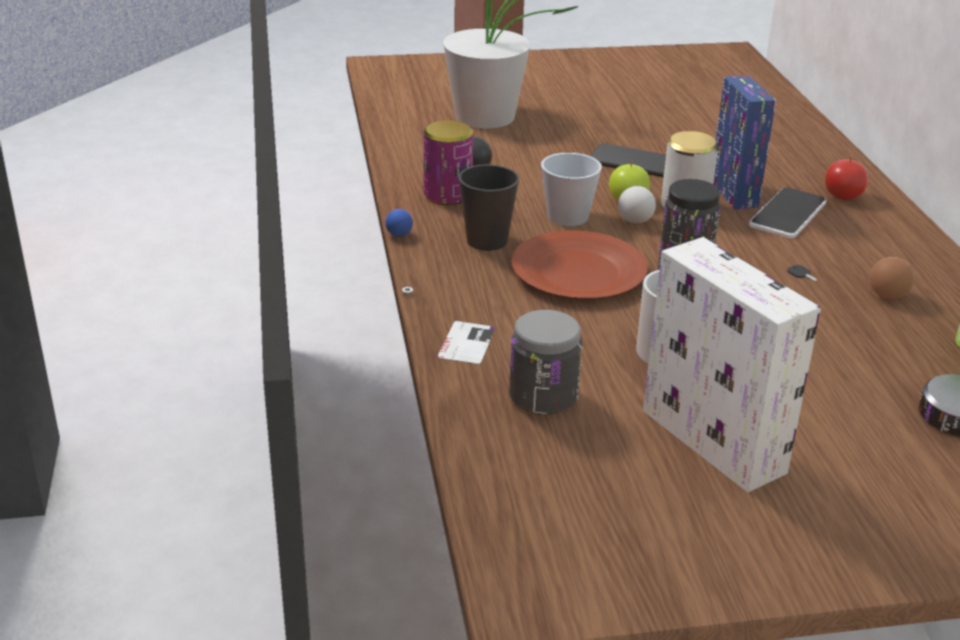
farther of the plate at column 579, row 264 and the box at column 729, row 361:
the plate
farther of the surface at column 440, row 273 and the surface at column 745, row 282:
the surface at column 440, row 273
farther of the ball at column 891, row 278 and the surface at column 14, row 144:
the surface at column 14, row 144
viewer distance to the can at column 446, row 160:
6ft
